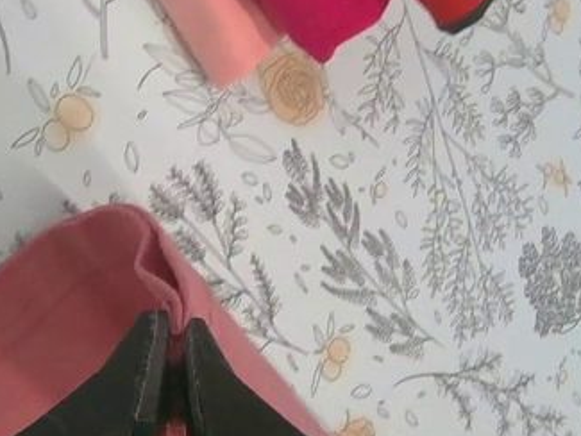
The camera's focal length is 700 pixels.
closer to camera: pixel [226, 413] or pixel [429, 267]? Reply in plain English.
Pixel [226, 413] is the nearer one.
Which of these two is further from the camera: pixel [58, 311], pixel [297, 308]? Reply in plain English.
Pixel [297, 308], I'd say.
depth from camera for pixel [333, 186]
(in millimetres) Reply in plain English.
Approximately 282mm.
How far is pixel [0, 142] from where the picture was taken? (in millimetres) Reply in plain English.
Estimated at 208mm.
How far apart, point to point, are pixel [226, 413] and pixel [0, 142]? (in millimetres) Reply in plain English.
About 152mm, straight-line.
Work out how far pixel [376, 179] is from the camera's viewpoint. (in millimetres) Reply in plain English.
Maybe 295mm.
